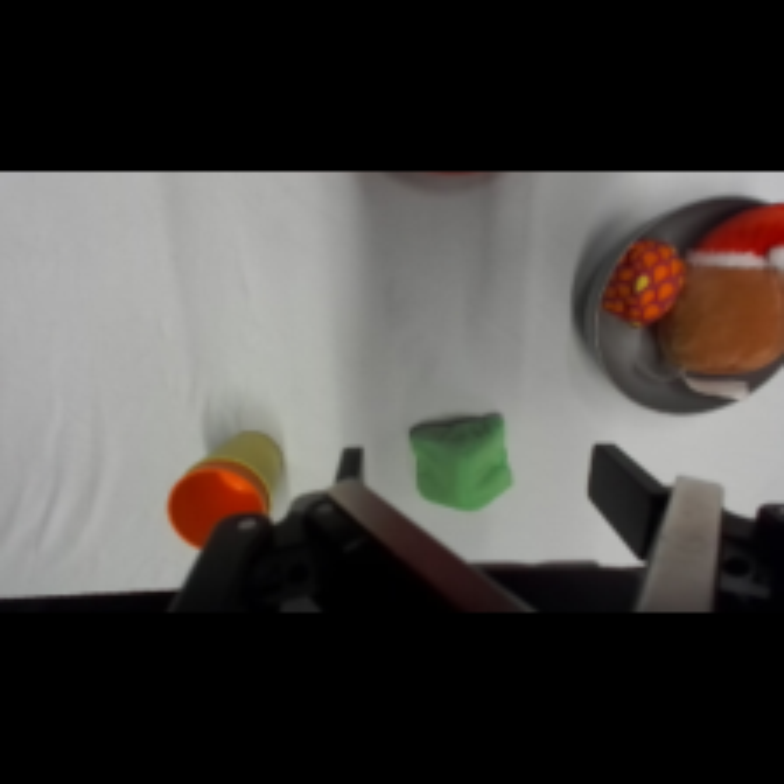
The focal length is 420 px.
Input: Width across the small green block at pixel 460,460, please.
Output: 9.1 cm.
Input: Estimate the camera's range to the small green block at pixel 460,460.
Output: 40.0 cm.
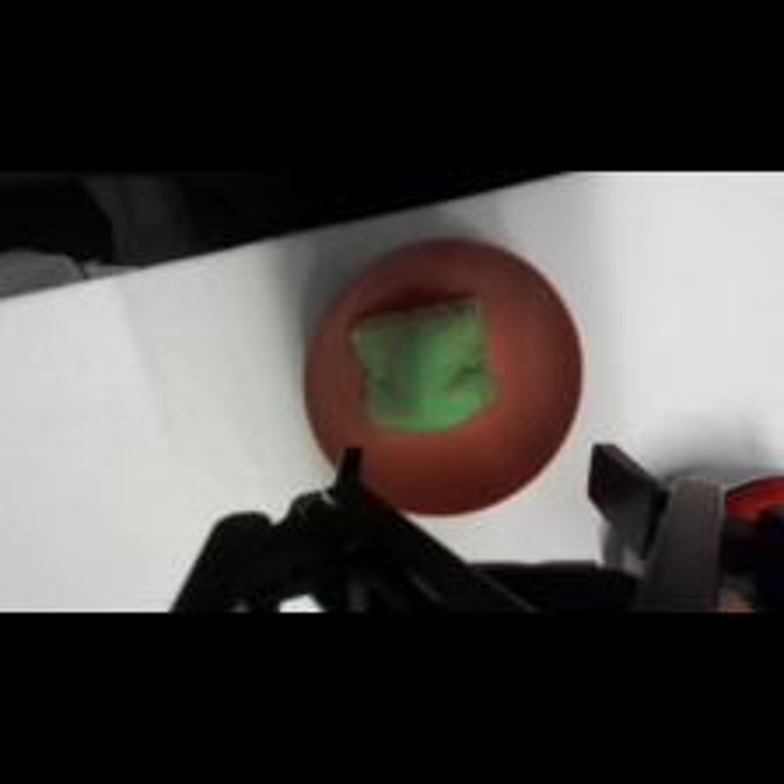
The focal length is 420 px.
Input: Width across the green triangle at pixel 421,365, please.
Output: 8.5 cm.
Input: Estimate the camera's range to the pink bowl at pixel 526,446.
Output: 29.3 cm.
